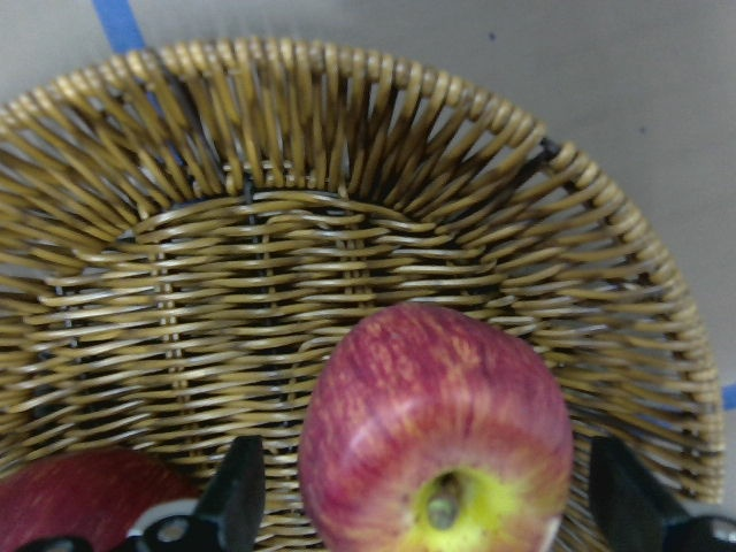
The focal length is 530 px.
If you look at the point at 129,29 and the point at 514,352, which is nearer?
the point at 514,352

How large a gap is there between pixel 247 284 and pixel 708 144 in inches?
6.01

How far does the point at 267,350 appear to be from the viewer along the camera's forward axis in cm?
17.5

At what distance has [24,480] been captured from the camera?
0.443ft

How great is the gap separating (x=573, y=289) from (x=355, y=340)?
76mm

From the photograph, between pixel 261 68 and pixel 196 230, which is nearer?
pixel 261 68

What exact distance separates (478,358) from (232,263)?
86 millimetres

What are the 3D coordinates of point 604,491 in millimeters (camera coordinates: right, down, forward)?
(58, 55, 134)

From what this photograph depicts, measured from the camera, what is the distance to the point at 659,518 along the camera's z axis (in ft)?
0.360

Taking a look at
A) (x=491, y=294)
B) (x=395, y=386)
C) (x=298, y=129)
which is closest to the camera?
(x=395, y=386)

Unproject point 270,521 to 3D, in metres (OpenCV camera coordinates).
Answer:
(-0.037, 0.089, 0.191)

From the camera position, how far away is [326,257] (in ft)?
0.548

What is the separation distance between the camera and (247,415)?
17.8 cm

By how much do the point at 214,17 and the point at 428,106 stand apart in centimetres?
6.9

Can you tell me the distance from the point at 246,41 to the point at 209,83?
0.014 metres

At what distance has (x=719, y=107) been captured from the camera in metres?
0.166

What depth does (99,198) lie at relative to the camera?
151 mm

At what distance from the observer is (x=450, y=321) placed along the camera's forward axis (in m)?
0.121

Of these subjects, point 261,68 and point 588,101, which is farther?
point 588,101

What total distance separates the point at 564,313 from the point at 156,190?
129 mm

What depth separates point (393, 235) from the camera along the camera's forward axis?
16.6 centimetres

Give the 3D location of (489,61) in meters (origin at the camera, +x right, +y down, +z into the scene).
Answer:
(0.035, -0.064, 0.159)

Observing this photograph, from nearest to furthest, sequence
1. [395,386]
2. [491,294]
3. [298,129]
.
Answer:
[395,386] < [298,129] < [491,294]
